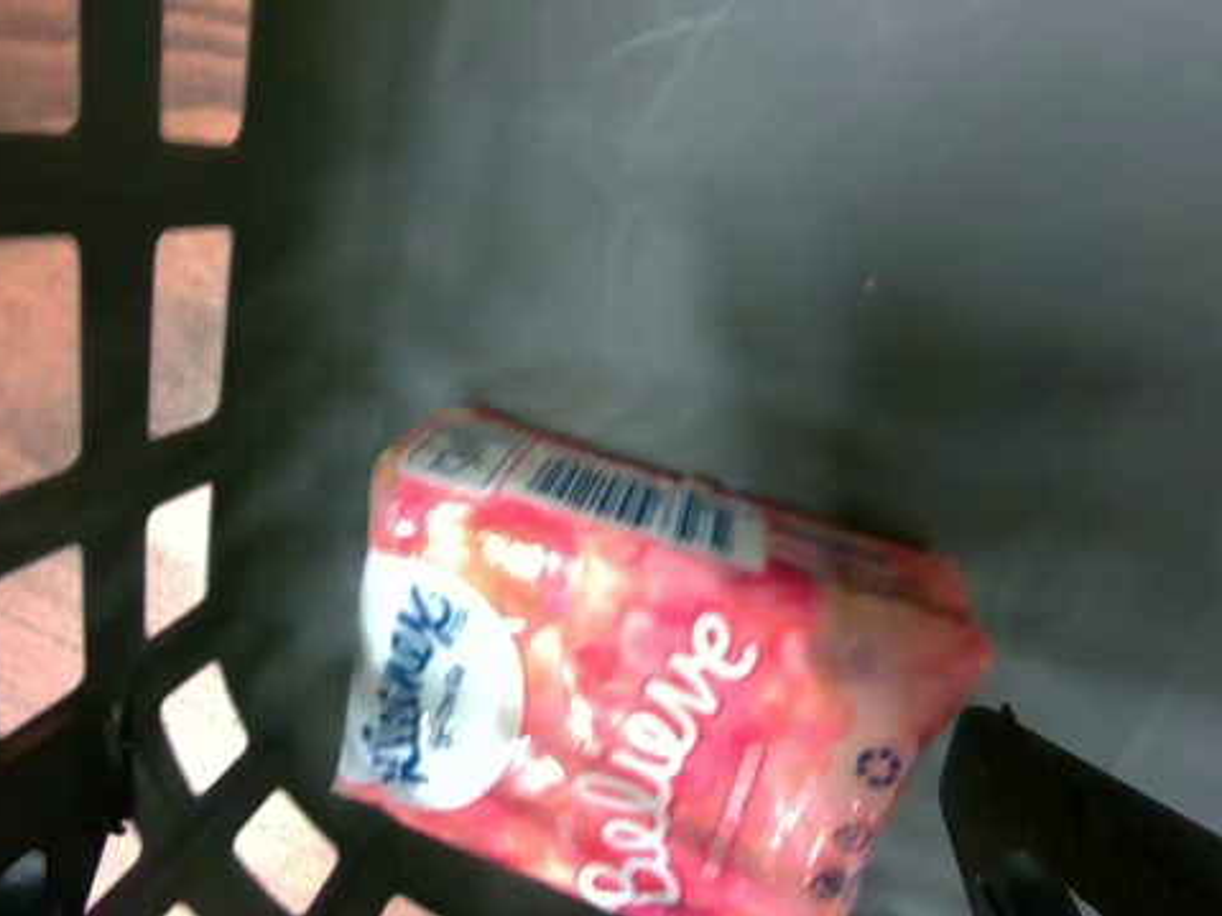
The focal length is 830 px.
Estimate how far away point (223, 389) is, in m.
0.113
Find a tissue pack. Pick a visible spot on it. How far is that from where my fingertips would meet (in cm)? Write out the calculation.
Where the fingertips would meet: at (523, 754), depth ≈ 9.5 cm
Tissue pack: at (659, 677), depth ≈ 9.7 cm
Ahead = object depth - fingertip depth = 9.7 - 9.5 = 0.2 cm
Right of the fingertips ≈ 1.6 cm
Down from the fingertips ≈ -0.8 cm
Straight-line distance = √(ahead² + right² + down²) = √(0.2² + 1.6² + (-0.8)²) = 1.8 cm
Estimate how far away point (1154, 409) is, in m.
0.099
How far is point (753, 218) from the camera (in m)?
0.105
